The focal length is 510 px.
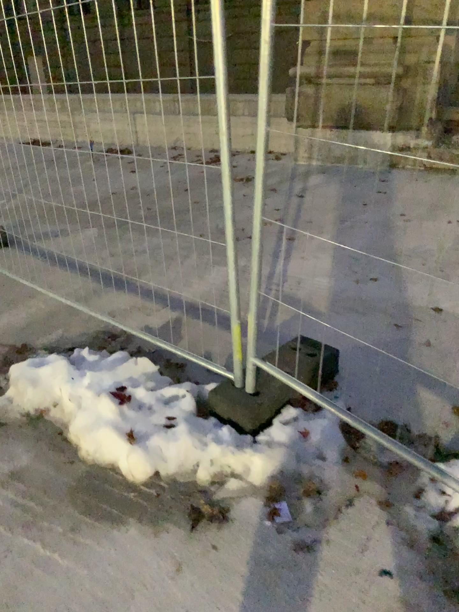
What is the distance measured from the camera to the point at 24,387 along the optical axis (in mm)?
2398

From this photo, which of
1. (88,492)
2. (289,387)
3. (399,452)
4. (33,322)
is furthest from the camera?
(33,322)

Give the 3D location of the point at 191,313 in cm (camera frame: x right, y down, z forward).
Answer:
(-23, 8, 308)

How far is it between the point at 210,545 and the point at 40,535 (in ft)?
1.87

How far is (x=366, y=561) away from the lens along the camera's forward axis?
5.04 ft

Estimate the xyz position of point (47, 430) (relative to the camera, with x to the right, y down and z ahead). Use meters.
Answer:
(-0.78, 0.57, 2.19)

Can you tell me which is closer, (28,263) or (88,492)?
(88,492)

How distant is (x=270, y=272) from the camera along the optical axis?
3.71 m

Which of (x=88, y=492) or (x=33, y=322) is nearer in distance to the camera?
(x=88, y=492)

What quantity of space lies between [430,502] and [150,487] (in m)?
0.98

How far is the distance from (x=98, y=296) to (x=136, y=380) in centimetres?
83

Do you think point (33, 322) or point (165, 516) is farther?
point (33, 322)

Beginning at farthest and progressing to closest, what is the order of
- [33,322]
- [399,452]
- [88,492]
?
[33,322] → [88,492] → [399,452]

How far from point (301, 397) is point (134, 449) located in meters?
0.75

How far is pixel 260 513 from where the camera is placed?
172 centimetres

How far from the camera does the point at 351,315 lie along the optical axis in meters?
3.02

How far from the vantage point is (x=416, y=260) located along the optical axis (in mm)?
3689

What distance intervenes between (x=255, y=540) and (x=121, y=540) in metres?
0.44

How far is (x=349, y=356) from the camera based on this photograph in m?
2.61

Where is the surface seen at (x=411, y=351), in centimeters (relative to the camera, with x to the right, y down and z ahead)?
(97, 28, 268)

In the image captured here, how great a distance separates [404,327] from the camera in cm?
286

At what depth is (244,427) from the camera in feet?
6.77

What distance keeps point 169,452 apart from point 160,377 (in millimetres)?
494
